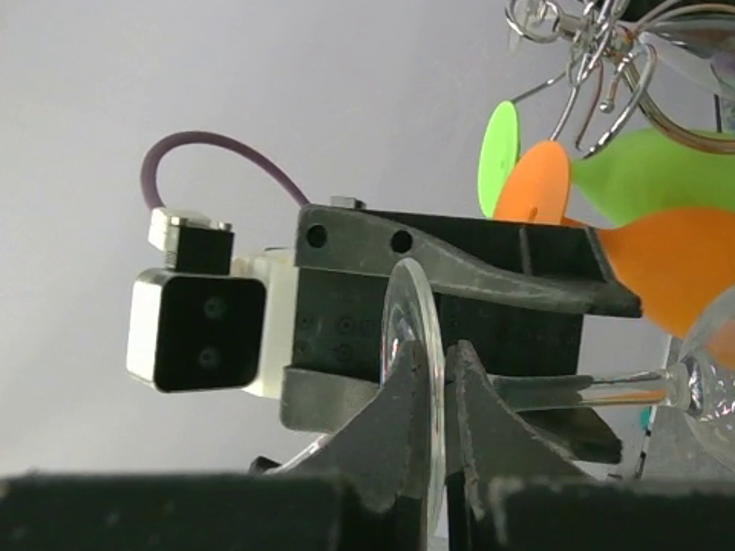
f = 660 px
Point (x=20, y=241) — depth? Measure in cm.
About 84.0 centimeters from the camera.
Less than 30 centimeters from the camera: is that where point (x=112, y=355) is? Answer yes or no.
No
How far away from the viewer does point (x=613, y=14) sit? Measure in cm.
It's 32.9 centimeters away.
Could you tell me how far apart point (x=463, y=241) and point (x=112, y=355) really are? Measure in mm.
approx 718 millimeters
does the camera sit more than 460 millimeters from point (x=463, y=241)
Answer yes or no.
No
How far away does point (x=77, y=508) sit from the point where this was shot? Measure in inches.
Maybe 1.4 inches.
